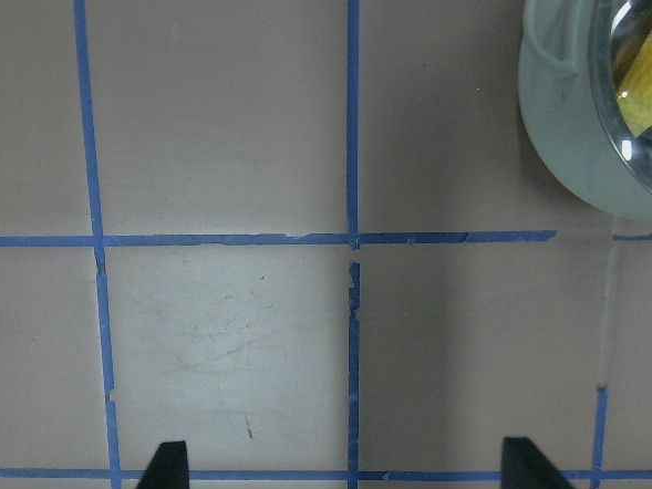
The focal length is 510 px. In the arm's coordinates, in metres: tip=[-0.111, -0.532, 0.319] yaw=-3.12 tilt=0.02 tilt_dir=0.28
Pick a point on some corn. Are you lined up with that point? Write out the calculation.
Corn: pixel (635, 87)
Going straight down, the gripper lands at: (323, 288)
Gap right in the picture ≈ 0.229 m
Gap up in the picture ≈ 0.157 m
Picture right, in the arm's axes = (cos(yaw), sin(yaw)) = (cos(-3.12), sin(-3.12)) = (-1.000, -0.022)
Picture up, in the arm's axes = (-sin(yaw), cos(yaw)) = (0.022, -1.000)
Move = gap right * picture right + gap up * picture up = 0.229 * (-1.000, -0.022) + 0.157 * (0.022, -1.000) = (-0.226, -0.162) m
New position = tip + move = (-0.111, -0.532) + (-0.226, -0.162) = (-0.337, -0.694) m
Distance to move = sqrt((-0.226)^2 + (-0.162)^2) = 0.278 m
Lined up (within 0.02 m)? 0.278 >= 0.02, so no
